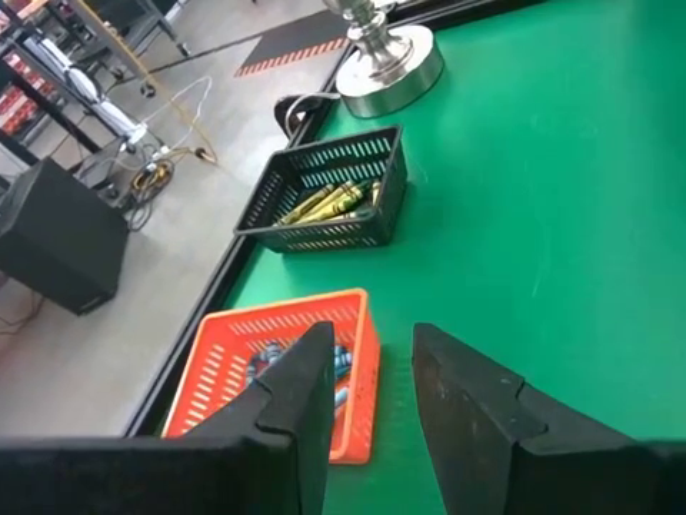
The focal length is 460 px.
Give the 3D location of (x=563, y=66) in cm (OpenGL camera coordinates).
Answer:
(20.8, 18.0, -44.0)

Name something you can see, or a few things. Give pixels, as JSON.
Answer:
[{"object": "orange tray", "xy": [246, 375]}]

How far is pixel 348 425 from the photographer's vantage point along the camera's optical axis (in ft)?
0.86

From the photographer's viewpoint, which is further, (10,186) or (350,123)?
(10,186)

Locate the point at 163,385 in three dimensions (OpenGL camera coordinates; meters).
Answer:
(-0.166, -0.118, -0.421)

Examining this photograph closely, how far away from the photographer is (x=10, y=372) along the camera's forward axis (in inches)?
92.38

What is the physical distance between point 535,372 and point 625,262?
0.09 metres

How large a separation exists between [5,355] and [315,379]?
3092mm

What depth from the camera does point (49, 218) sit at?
7.038 feet

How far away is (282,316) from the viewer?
0.35 metres

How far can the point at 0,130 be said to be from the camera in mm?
2755

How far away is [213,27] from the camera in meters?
4.20

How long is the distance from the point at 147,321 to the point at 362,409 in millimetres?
1980

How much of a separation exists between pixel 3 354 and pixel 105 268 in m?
0.84

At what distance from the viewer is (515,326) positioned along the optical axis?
0.31m

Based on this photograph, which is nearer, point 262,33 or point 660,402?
point 660,402

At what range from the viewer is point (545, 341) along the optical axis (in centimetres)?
29.5
